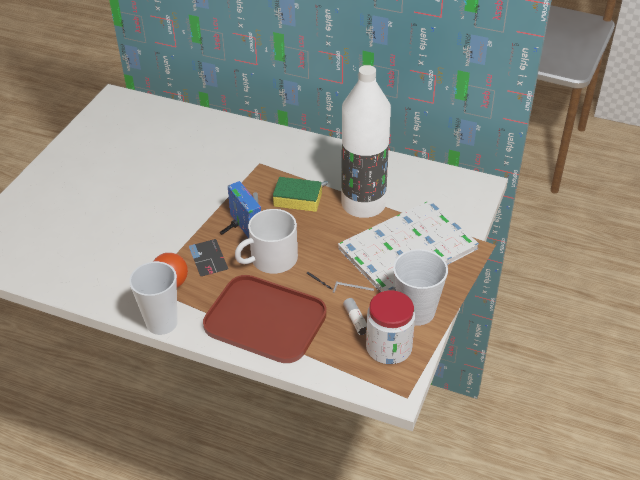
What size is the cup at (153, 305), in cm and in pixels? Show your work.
Real size ≈ 12.4 cm
Edges: (152, 262), (154, 333)
Apparent size = √((154 − 152)² + (333 − 262)²) = 71 px
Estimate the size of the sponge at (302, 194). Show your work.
Real size ≈ 9.1 cm
Edges: (274, 191), (320, 196)
Apparent size = √((320 − 274)² + (196 − 191)²) = 46 px
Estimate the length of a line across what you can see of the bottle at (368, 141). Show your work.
Real size ≈ 8.4 cm
Edges: (342, 141), (388, 141)
Apparent size = 388 − 342 = 46 px
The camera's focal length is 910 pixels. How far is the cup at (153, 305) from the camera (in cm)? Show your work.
Distance = focal length × real size ÷ apparent size = 910 × 12.4 ÷ 71 = 158.9 cm
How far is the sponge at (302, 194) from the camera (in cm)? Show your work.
Distance = focal length × real size ÷ apparent size = 910 × 9.1 ÷ 46 = 180.0 cm
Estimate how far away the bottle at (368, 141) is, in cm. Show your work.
Distance = focal length × real size ÷ apparent size = 910 × 8.4 ÷ 46 = 166.2 cm
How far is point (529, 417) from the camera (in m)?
2.45
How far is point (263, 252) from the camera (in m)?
1.63
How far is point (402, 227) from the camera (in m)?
1.73
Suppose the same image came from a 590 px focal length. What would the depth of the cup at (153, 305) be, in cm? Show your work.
Distance = focal length × real size ÷ apparent size = 590 × 12.4 ÷ 71 = 103.0 cm
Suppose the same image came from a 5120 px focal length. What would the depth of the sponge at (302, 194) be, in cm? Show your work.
Distance = focal length × real size ÷ apparent size = 5120 × 9.1 ÷ 46 = 1012.9 cm
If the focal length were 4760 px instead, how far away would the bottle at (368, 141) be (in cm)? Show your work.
Distance = focal length × real size ÷ apparent size = 4760 × 8.4 ÷ 46 = 869.2 cm
